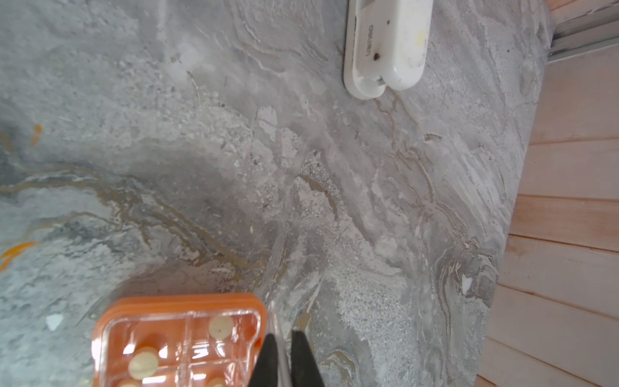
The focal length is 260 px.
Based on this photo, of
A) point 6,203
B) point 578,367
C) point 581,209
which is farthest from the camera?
point 581,209

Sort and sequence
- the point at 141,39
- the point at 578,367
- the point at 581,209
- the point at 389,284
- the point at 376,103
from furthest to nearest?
1. the point at 581,209
2. the point at 578,367
3. the point at 389,284
4. the point at 376,103
5. the point at 141,39

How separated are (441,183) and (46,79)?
10.23 inches

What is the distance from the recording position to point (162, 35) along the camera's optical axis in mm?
109

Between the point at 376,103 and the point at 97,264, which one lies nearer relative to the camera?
the point at 97,264

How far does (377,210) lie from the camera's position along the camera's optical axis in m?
0.193

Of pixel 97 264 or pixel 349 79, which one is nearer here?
pixel 97 264

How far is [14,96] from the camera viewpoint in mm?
83

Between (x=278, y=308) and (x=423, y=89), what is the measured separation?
0.186 meters

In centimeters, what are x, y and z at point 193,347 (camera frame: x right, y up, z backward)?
(-5.2, -6.4, -11.0)

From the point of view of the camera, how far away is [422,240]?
8.92 inches

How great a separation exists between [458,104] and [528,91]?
151mm

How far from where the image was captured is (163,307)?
0.099m

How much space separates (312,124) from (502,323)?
398 millimetres

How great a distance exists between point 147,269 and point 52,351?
0.042m

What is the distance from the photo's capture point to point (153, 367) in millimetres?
99

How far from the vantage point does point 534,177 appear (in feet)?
1.336

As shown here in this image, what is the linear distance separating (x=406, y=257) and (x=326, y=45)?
158 mm

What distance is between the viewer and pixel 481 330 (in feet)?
0.989

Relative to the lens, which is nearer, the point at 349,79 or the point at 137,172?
the point at 137,172

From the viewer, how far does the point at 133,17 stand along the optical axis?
0.103 meters

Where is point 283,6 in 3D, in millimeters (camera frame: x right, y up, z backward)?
(-15, 94, -141)

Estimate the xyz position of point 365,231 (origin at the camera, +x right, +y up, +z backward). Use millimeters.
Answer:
(38, -26, -188)
